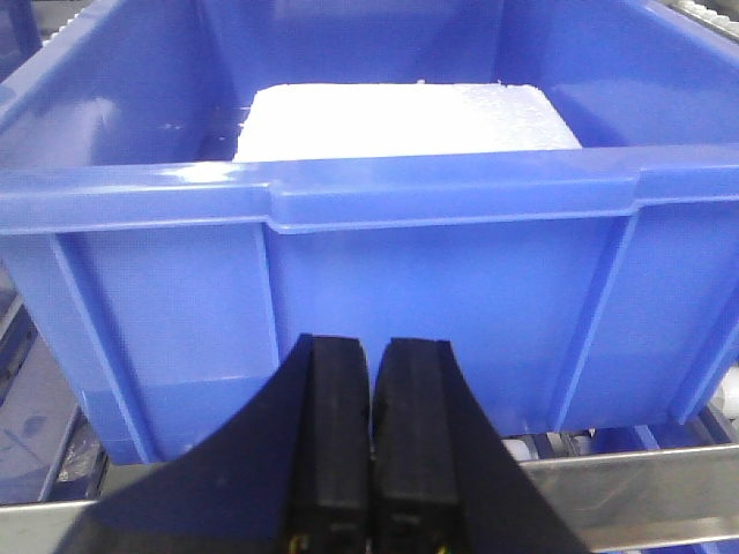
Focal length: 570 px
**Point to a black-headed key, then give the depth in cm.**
The camera can't see the black-headed key from here.

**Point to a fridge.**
No fridge in view, so I can't say.

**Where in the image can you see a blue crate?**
(381,278)

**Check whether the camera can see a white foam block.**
Yes.

